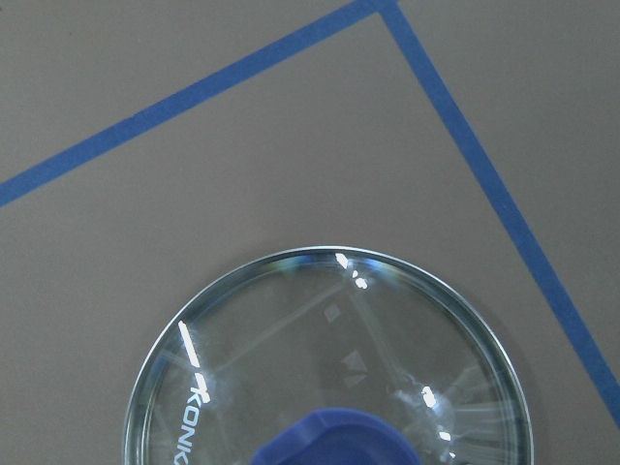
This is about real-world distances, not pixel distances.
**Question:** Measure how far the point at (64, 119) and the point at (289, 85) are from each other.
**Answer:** 10.8 cm

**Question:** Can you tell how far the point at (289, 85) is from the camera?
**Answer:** 21.6 cm

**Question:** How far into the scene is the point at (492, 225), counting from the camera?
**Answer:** 21.2 cm

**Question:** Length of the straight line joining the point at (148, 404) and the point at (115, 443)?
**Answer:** 2.5 cm

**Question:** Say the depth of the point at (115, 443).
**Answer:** 20.3 cm

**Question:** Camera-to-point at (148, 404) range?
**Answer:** 20.0 cm

